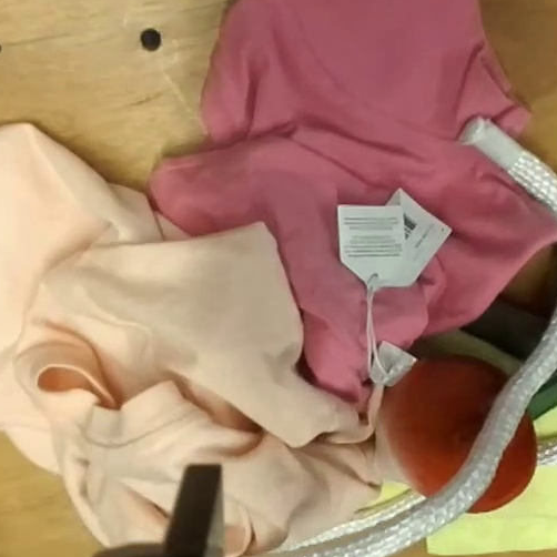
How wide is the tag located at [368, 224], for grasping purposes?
around 3.2 centimetres

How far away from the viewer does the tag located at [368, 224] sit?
around 37.2 centimetres

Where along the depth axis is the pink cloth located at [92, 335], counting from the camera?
around 39.7 centimetres

